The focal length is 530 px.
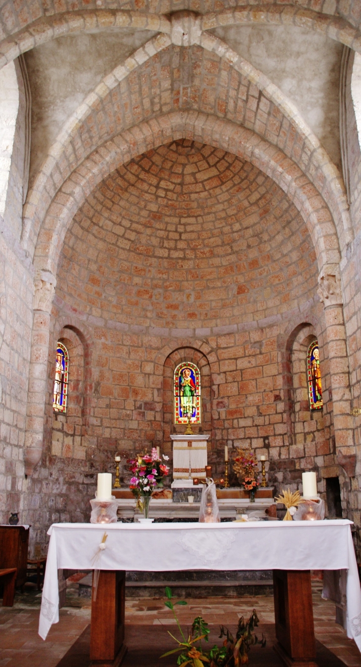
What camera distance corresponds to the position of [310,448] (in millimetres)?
10453

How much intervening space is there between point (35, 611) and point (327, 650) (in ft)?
10.8

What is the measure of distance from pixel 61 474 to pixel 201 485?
8.80 ft

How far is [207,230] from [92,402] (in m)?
4.81

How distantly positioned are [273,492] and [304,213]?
5.46m

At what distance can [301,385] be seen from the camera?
11.1m

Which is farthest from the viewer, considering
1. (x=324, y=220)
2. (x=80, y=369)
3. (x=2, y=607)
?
(x=80, y=369)

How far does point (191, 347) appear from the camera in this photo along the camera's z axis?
1259 cm

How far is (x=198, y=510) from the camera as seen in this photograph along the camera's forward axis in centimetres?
828

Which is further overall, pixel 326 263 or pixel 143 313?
pixel 143 313

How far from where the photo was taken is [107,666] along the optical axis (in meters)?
3.66

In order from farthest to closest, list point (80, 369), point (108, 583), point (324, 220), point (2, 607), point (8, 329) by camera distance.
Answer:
1. point (80, 369)
2. point (324, 220)
3. point (8, 329)
4. point (2, 607)
5. point (108, 583)

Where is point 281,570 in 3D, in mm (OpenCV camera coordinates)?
(798, 1873, 4215)

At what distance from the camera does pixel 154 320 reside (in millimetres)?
12562

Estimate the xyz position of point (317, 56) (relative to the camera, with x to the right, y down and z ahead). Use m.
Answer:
(2.23, -4.52, 8.72)

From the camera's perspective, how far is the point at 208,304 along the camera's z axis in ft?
41.6

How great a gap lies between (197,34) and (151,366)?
6772 millimetres

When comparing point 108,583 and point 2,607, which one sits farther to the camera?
point 2,607

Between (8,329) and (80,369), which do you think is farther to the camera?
(80,369)

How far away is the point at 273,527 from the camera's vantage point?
3.87m

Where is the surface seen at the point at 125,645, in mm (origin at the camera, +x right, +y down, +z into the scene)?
(-434, 2453, 4199)

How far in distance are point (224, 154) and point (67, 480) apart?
25.0ft

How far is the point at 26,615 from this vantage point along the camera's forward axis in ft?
18.8
